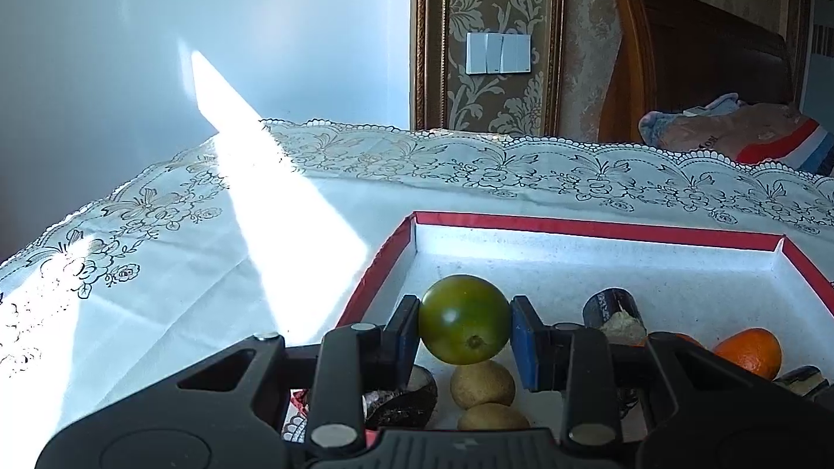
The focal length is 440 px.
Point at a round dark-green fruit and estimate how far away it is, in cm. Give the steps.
Pixel: (464, 312)
Edges: (464, 275), (464, 364)
Apparent size = 364 - 275 = 89 px
Physical size ≈ 3.0 cm
Distance from the camera = focal length · physical size / apparent size = 440 · 3.0 / 89 = 14.8 cm
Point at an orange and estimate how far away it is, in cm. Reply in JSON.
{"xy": [751, 349], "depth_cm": 18.2}
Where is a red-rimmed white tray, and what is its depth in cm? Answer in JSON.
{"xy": [705, 285], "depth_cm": 29.4}
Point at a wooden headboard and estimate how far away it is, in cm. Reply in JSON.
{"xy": [686, 52], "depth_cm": 125.2}
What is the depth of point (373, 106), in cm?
86.6
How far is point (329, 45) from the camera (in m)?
0.786
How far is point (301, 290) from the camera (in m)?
0.286
